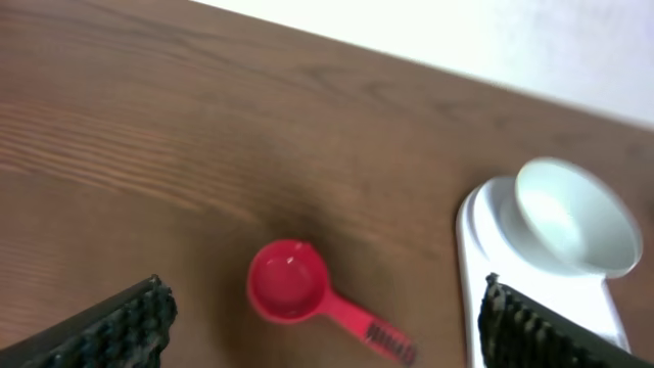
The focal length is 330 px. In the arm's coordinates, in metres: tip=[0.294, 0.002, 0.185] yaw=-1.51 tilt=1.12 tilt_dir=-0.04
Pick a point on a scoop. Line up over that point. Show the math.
Scoop: at (290, 283)
Where the gripper would land: below the image
Offset right in the image ≈ 0.006 m
Offset up in the image ≈ 0.073 m
Image right, in the arm's axes = (cos(yaw), sin(yaw)) = (cos(-1.51), sin(-1.51)) = (0.061, -0.998)
Image up, in the arm's axes = (-sin(yaw), cos(yaw)) = (0.998, 0.061)
Move = offset right * image right + offset up * image up = 0.006 * (0.061, -0.998) + 0.073 * (0.998, 0.061) = (0.073, -0.002) m
Target = tip + move = (0.294, 0.002) + (0.073, -0.002) = (0.367, 0.000) m
Length of the move = sqrt(0.073^2 + (-0.002)^2) = 0.073 m
Lined up to begin with (within 0.02 m)? 0.073 >= 0.02, so no
